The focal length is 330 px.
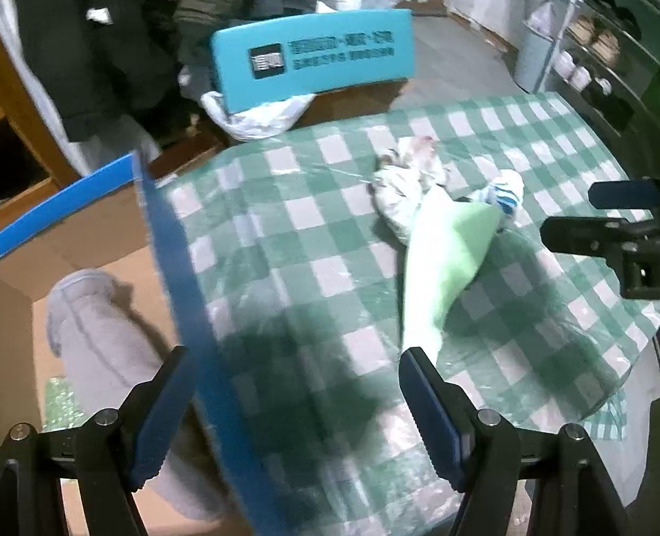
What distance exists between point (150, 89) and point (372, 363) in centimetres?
52.1

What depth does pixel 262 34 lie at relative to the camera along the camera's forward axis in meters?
0.382

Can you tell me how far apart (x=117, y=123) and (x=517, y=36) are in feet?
5.831

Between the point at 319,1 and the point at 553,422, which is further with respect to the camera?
the point at 319,1

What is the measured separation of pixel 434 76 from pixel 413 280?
1145 millimetres

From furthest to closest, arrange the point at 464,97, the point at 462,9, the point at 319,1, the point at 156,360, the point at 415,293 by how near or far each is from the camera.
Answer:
the point at 462,9 > the point at 464,97 > the point at 319,1 > the point at 415,293 > the point at 156,360

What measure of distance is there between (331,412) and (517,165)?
371 millimetres

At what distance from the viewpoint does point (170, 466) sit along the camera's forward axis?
14.3cm

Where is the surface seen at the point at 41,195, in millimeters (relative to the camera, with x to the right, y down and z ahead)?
(-684, -173, 544)

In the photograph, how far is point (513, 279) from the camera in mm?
300

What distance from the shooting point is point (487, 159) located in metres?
0.367

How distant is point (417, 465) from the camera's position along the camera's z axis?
210 millimetres

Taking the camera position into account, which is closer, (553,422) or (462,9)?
(553,422)

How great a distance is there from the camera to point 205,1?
0.315 metres

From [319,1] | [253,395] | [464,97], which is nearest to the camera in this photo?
[253,395]

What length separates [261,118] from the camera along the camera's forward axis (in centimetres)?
45.9

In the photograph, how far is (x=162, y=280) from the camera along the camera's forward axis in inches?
6.33

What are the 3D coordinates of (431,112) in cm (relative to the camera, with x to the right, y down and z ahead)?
(13.4, -19.7, 37.4)

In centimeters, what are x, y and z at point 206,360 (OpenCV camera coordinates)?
(-7.5, 5.7, 18.6)

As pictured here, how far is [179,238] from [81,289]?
0.326ft

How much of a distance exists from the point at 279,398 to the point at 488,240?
21.4 cm

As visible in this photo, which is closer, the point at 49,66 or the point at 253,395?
the point at 253,395

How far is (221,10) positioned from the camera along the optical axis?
0.332m
